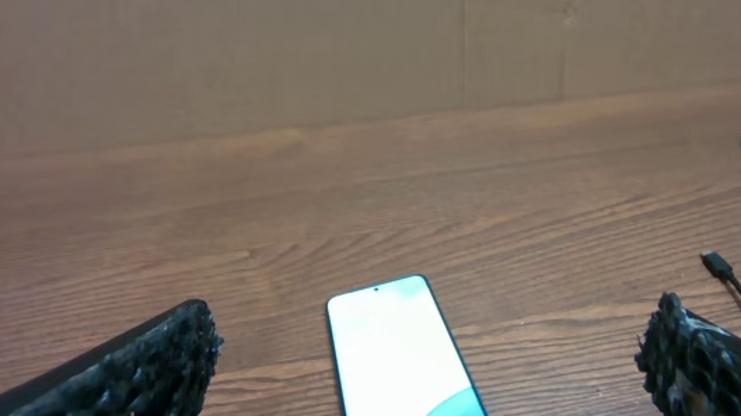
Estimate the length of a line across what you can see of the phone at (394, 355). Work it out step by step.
Actual span ≈ 7.5 cm
Edges: (336, 366), (455, 344)
Apparent span = sqrt((455 - 336)^2 + (366 - 344)^2) = 121 px
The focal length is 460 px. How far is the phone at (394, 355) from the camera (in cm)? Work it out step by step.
Distance = focal length * actual span / apparent span = 460 * 7.5 / 121 = 28.5 cm
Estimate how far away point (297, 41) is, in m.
0.572
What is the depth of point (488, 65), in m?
0.631
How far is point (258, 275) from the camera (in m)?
0.366
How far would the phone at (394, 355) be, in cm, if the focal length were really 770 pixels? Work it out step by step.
Distance = focal length * actual span / apparent span = 770 * 7.5 / 121 = 47.7 cm
